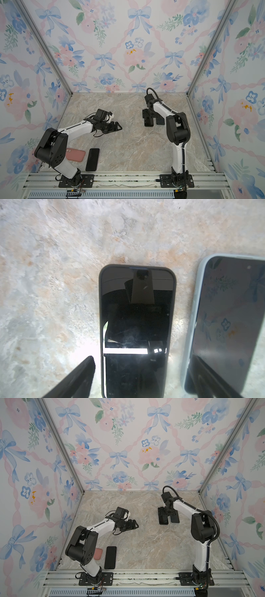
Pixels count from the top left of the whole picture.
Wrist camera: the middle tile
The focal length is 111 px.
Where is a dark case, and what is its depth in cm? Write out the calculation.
Location: (137, 319)
Endpoints: (99, 331), (171, 331)
Apparent span = 171 - 99 = 72 px
True span ≈ 7.4 cm
Depth = focal length · true span / apparent span = 111 · 7.4 / 72 = 11.4 cm
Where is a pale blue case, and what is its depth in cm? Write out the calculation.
Location: (233, 319)
Endpoints: (190, 321), (259, 332)
Apparent span = √((259 - 190)² + (332 - 321)²) = 70 px
True span ≈ 7.5 cm
Depth = focal length · true span / apparent span = 111 · 7.5 / 70 = 11.9 cm
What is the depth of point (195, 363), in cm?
8.8
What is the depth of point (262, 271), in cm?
10.4
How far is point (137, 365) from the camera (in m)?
0.124
